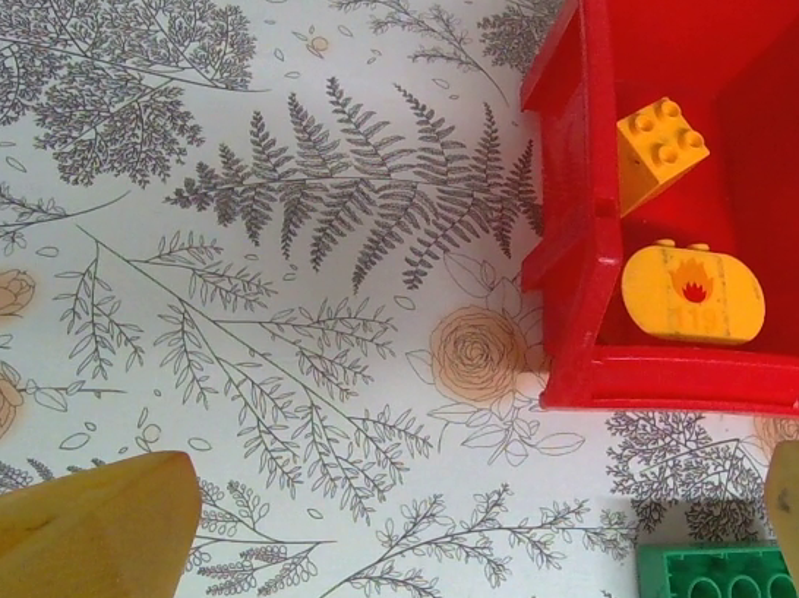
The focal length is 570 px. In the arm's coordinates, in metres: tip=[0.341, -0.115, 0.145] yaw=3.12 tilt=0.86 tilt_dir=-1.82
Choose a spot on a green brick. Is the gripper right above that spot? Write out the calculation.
Green brick: pixel (714, 581)
Spot straight below the gripper: (394, 486)
Gap right in the image ~ 0.114 m
Gap up in the image ~ -0.035 m
Image right, in the arm's axes = (cos(yaw), sin(yaw)) = (cos(3.12), sin(3.12)) = (-1.000, 0.022)
Image up, in the arm's axes = (-sin(yaw), cos(yaw)) = (-0.022, -1.000)
Move = gap right * image right + gap up * image up = 0.114 * (-1.000, 0.022) + (-0.035) * (-0.022, -1.000) = (-0.113, 0.038) m
Target = tip + move = (0.341, -0.115) + (-0.113, 0.038) = (0.228, -0.077) m
Distance to move = sqrt((-0.113)**2 + 0.038**2) = 0.119 m
Lined up (within 0.02 m)? 0.119 >= 0.02, so no
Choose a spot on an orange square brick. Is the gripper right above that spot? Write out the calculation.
Orange square brick: pixel (660, 149)
Spot straight below the gripper: (394, 486)
Gap right in the image ~ 0.096 m
Gap up in the image ~ 0.124 m
Image right, in the arm's axes = (cos(yaw), sin(yaw)) = (cos(3.12), sin(3.12)) = (-1.000, 0.022)
Image up, in the arm's axes = (-sin(yaw), cos(yaw)) = (-0.022, -1.000)
Move = gap right * image right + gap up * image up = 0.096 * (-1.000, 0.022) + 0.124 * (-0.022, -1.000) = (-0.099, -0.122) m
Target = tip + move = (0.341, -0.115) + (-0.099, -0.122) = (0.242, -0.237) m
Distance to move = sqrt((-0.099)**2 + (-0.122)**2) = 0.157 m
Lined up (within 0.02 m)? 0.157 >= 0.02, so no
